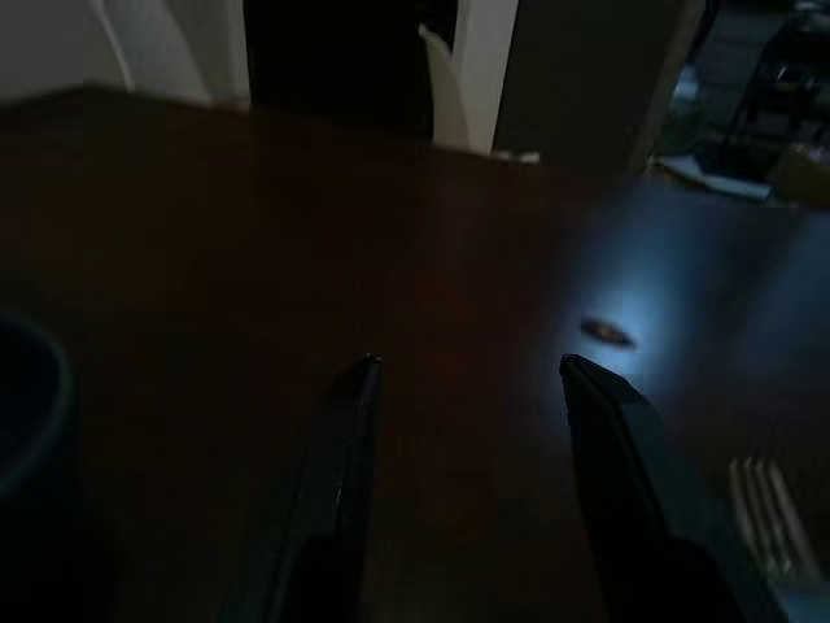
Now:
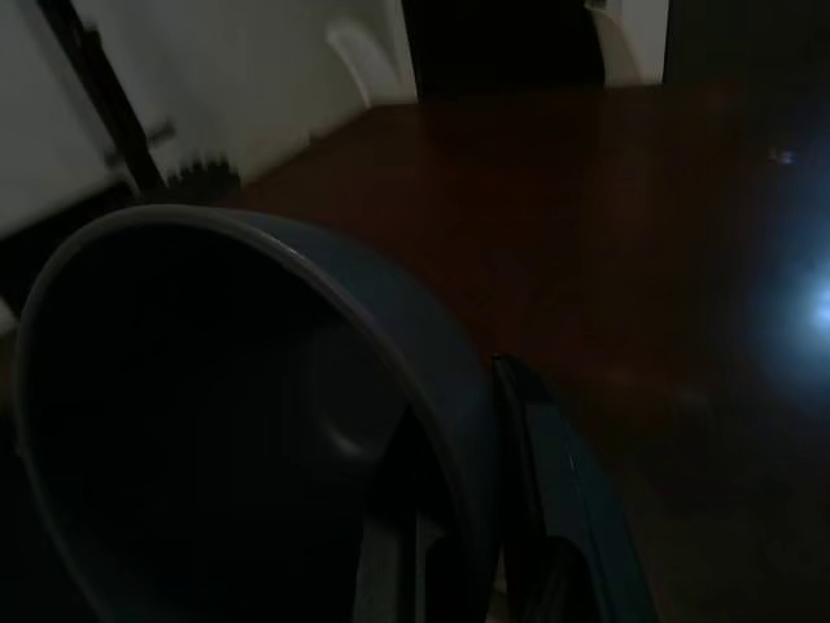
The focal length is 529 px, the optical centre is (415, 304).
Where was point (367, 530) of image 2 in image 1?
on the gripper
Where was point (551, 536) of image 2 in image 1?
on the gripper
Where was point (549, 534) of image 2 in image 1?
on the gripper
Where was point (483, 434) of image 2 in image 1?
on the gripper
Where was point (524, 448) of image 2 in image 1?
on the gripper
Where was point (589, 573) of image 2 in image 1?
on the gripper
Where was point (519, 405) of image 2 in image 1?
on the gripper
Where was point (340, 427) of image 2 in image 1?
out of view
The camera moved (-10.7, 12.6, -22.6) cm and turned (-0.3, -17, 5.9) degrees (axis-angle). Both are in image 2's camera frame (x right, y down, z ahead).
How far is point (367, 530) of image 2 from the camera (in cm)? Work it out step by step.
Same point in image 1: it moves with the camera, so can't triangulate
Estimated depth ≈ 6.7 cm
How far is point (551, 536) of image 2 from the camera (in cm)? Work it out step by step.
Same point in image 1: it moves with the camera, so can't triangulate
Estimated depth ≈ 6.4 cm
